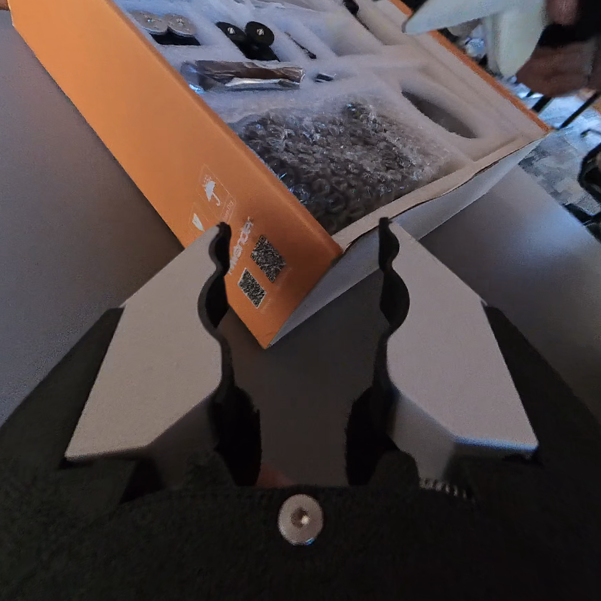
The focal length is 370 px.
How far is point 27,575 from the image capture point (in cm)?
5.2

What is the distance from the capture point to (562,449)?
6.4 cm

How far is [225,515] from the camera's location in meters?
0.054

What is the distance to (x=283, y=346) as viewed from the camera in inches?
8.24

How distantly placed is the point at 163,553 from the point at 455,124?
0.359m

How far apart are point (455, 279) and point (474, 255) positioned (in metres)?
0.254

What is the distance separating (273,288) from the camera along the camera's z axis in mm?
167

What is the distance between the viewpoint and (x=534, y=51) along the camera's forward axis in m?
0.207

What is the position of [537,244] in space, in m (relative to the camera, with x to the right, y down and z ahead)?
(0.248, -0.062, 0.381)

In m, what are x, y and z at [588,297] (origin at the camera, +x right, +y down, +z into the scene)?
(0.286, -0.006, 0.366)

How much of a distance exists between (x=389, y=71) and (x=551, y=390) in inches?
12.26

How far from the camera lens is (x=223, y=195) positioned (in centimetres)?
16.2

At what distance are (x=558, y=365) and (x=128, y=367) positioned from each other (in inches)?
12.66

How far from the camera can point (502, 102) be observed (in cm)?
33.3

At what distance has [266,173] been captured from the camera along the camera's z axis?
14.0cm

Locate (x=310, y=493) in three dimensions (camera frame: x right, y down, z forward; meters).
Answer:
(0.002, 0.027, 0.056)
